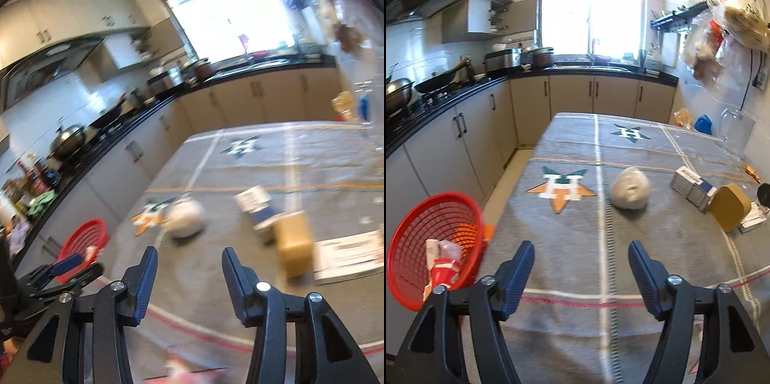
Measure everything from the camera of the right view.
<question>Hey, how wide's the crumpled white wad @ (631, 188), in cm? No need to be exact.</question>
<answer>about 6 cm</answer>
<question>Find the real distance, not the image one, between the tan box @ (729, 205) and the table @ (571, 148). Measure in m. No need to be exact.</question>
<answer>about 0.32 m</answer>
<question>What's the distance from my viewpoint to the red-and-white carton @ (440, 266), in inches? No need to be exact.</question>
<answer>about 8 in</answer>
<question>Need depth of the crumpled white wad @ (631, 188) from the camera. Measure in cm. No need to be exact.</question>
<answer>about 22 cm</answer>
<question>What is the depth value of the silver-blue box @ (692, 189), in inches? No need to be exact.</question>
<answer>about 10 in</answer>
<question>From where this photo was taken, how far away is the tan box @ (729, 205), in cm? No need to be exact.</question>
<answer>about 21 cm</answer>
